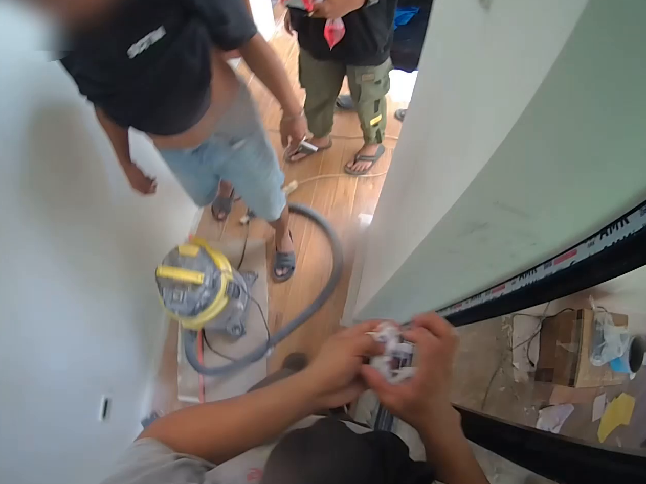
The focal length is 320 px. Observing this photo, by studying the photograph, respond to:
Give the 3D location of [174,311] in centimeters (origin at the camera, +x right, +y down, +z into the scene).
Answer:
(-50.0, 23.4, 96.3)

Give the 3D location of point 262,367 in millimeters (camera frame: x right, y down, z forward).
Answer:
(-260, 554, 1287)

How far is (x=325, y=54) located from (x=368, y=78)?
0.175 metres

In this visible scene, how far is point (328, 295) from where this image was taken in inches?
56.54

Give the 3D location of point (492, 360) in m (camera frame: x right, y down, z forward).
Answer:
(0.910, 0.606, 1.402)

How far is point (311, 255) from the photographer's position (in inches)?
57.92

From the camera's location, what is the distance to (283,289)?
1398 mm

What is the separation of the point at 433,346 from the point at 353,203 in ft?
4.257

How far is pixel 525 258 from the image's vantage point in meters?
0.388

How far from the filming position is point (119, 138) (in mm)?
707

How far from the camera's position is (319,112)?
4.419 feet

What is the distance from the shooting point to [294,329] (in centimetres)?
135.3

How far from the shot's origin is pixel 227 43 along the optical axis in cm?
51.0

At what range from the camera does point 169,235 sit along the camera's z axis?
4.517ft
